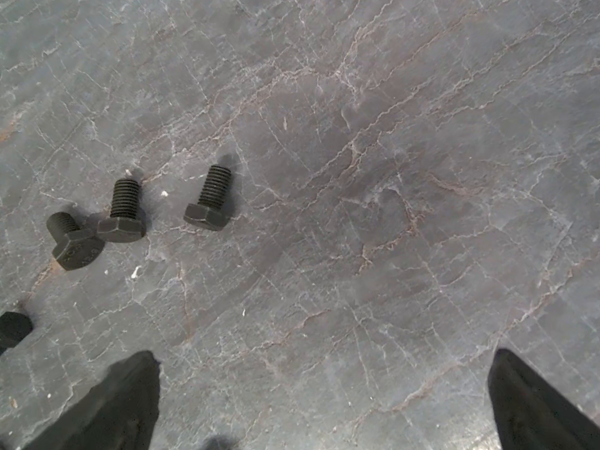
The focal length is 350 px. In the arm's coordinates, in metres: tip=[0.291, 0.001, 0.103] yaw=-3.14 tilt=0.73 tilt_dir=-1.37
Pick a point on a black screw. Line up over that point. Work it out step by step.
Black screw: at (119, 229)
Where the gripper would land: (350, 325)
Offset right in the picture: about -0.126 m
Offset up in the picture: about 0.048 m
Picture right, in the arm's axes = (cos(yaw), sin(yaw)) = (cos(-3.14), sin(-3.14)) = (-1.000, -0.002)
Picture up, in the arm's axes = (-sin(yaw), cos(yaw)) = (0.002, -1.000)
Move = offset right * picture right + offset up * picture up = -0.126 * (-1.000, -0.002) + 0.048 * (0.002, -1.000) = (0.126, -0.048) m
Target = tip + move = (0.291, 0.001) + (0.126, -0.048) = (0.417, -0.047) m
Length of the move = sqrt(0.126^2 + (-0.048)^2) = 0.135 m
Lined up before the move (within 0.02 m)? 0.135 >= 0.02, so no
